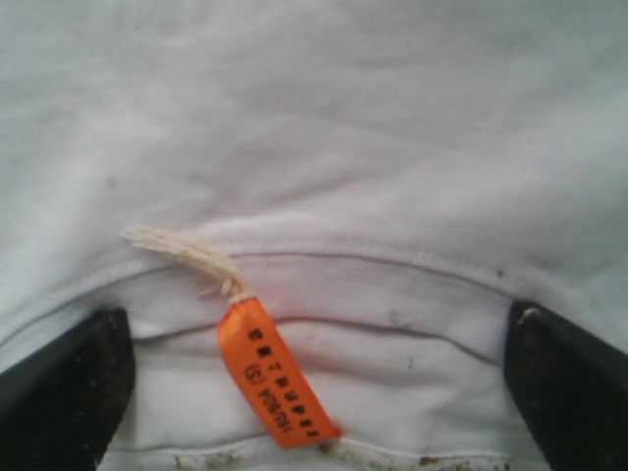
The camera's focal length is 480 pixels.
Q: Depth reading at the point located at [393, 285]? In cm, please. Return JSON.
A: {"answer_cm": 11.9}
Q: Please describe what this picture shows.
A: The picture shows a close view of pale, whitish fabric with curved seams and a small orange tag with a frayed cream end, between two dark gripper fingers.
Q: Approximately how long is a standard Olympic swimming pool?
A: 50 metres
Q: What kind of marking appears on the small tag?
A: Black printed characters
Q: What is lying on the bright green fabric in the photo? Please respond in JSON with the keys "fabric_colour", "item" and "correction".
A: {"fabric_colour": "whitish", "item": "a small orange tag", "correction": "The fabric is whitish, not bright green."}
